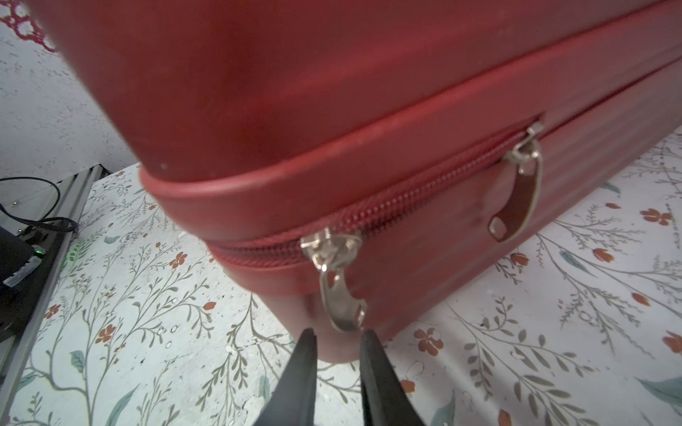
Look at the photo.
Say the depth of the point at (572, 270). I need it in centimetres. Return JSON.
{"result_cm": 17}
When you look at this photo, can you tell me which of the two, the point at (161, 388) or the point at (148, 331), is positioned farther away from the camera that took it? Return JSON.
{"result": "point at (148, 331)"}
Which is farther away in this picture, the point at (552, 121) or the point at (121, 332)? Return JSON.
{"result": "point at (121, 332)"}
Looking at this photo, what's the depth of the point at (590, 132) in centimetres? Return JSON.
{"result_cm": 11}
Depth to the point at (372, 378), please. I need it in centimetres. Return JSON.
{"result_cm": 7}
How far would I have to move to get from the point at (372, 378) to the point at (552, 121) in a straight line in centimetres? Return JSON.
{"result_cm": 10}
